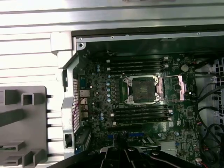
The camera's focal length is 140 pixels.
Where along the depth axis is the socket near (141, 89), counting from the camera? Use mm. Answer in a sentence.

Relative to the camera, the socket near (141, 89) sits at a depth of 363mm.

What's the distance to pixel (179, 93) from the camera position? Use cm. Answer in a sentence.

In camera coordinates, pixel (179, 93) has a depth of 36.8cm.

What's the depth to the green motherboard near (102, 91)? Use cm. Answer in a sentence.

The camera is separated from the green motherboard near (102, 91) by 36.2cm.

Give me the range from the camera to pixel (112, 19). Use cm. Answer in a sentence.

The distance between the lens and pixel (112, 19) is 38.3cm.

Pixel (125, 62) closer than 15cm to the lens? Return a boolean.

false

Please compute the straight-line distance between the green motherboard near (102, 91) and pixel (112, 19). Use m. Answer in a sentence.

The direct distance between the green motherboard near (102, 91) and pixel (112, 19) works out to 0.200m.

